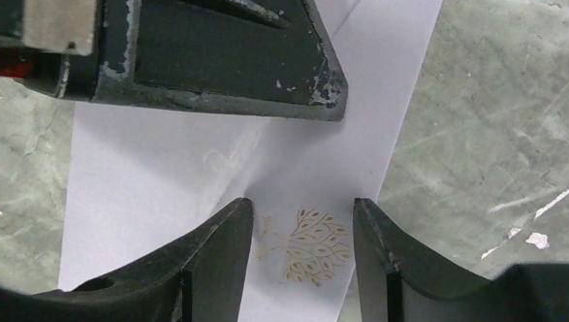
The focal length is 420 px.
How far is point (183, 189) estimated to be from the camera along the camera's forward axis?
0.16m

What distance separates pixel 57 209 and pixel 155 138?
5.0cm

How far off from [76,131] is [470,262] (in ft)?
0.50

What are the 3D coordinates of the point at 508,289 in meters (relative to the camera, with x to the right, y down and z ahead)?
(0.020, 0.011, 0.036)

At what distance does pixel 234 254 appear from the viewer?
126 mm

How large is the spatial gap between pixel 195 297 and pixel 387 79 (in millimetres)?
91

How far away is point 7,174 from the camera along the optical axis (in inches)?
6.43

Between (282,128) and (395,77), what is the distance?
0.04m

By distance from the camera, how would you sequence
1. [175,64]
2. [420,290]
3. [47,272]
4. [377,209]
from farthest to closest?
[47,272] > [377,209] > [175,64] > [420,290]

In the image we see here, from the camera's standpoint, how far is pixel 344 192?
0.15 m

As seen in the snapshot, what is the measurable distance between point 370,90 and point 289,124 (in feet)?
0.10

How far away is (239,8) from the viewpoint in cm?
9.2

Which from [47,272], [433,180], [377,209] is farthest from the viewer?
[47,272]

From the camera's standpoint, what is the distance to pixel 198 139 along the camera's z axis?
0.15 m

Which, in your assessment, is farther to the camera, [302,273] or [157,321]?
[302,273]

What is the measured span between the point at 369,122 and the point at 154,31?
0.08 meters

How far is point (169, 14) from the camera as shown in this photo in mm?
84

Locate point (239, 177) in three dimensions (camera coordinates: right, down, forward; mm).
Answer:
(-16, 6, 153)

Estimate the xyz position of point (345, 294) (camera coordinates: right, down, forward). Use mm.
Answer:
(24, 52, 164)

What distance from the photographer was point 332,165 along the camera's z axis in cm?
14.9

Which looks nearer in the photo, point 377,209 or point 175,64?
point 175,64

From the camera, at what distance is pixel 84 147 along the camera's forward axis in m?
0.16

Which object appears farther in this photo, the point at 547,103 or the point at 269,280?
the point at 269,280
